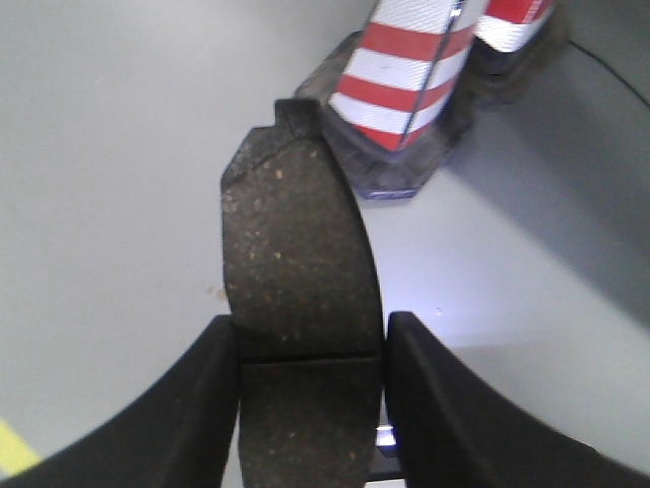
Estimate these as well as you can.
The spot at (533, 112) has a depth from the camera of 106.7 centimeters.
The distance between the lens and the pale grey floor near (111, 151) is 111.2 centimeters.
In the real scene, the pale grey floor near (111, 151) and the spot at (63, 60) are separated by 25.2 centimeters, point to point.
